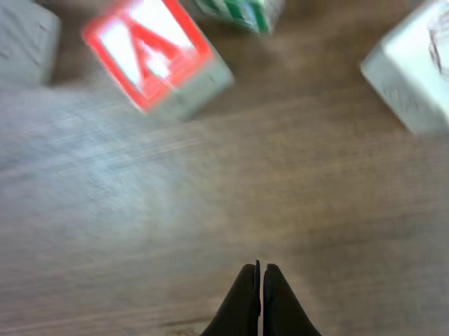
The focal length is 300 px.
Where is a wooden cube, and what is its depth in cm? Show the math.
Pixel: (161, 60)
Endpoints: (119, 85), (196, 26)
Size in the image = √((196 - 119)² + (85 - 26)²) = 97 px
Actual size ≈ 2.9 cm
Distance = focal length · actual size / size in the image = 300 · 2.9 / 97 = 9.0 cm
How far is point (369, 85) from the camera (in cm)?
11.3
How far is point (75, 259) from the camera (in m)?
0.131
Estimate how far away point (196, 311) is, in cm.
12.7
